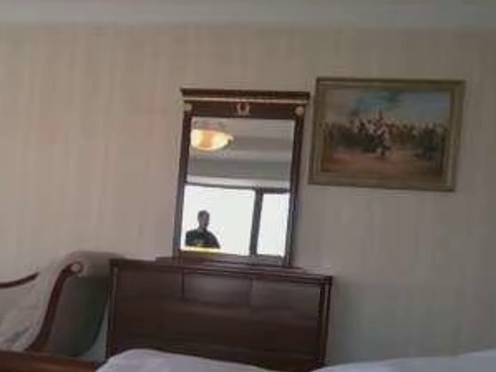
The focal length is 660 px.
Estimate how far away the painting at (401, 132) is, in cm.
356.1
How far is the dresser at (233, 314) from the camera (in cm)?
340.8
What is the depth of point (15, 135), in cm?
404.0
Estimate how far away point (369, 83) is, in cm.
361.5
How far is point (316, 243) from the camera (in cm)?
370.4
